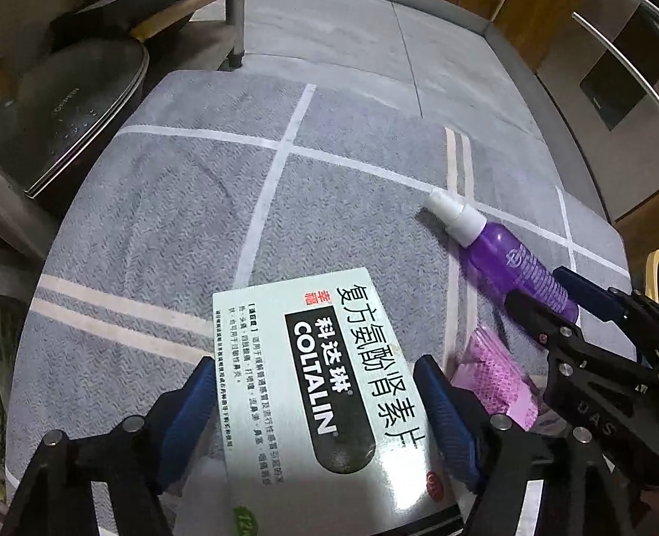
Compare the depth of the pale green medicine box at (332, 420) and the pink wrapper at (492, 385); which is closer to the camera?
The pale green medicine box, it seems.
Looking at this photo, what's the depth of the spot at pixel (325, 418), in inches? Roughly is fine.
That's 4 inches.
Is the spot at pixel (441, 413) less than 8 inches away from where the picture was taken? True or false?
True
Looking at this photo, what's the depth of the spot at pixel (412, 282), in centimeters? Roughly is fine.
The camera is 17 centimeters from the spot at pixel (412, 282).
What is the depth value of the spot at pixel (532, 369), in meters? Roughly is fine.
Depth: 0.16 meters.
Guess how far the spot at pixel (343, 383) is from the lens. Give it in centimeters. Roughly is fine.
10 centimeters or so.
